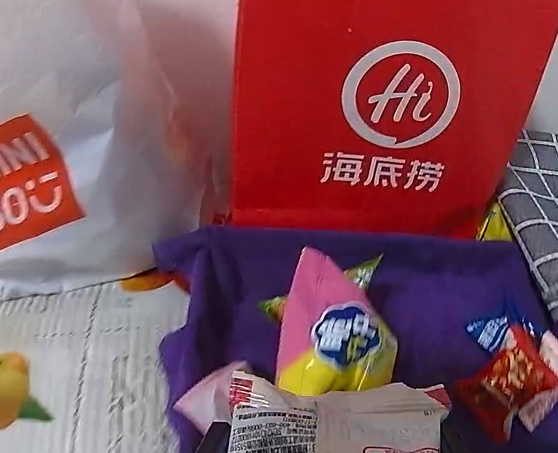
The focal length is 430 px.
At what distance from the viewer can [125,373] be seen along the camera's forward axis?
0.27 metres

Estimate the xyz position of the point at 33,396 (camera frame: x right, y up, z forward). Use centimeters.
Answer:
(-17.2, -10.4, 24.2)

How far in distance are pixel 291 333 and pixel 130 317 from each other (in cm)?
14.6

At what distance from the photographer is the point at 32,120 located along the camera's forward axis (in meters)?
0.22

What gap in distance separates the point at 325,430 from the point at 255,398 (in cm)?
2.3

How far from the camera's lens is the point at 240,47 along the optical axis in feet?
0.83

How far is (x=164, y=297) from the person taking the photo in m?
0.32

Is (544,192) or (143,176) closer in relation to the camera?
(143,176)

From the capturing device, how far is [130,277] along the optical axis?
33.6cm

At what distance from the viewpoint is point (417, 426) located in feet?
0.31

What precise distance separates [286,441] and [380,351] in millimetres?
127

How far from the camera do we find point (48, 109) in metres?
0.22

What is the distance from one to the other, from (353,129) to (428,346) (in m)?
0.17

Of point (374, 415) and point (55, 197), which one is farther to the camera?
point (55, 197)

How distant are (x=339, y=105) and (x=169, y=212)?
0.472 ft

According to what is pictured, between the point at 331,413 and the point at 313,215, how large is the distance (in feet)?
0.82

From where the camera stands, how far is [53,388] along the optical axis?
25.0 centimetres

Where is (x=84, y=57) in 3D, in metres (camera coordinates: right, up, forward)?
(-0.109, 0.099, 0.211)

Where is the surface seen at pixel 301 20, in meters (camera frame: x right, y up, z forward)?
(0.010, 0.129, 0.245)

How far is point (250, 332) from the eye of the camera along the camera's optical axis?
0.971 feet

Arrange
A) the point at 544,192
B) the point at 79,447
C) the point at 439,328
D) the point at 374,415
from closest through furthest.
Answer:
1. the point at 374,415
2. the point at 79,447
3. the point at 439,328
4. the point at 544,192

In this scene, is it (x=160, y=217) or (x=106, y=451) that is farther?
(x=160, y=217)

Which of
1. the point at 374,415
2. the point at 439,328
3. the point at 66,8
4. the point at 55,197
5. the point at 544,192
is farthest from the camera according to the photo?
the point at 544,192
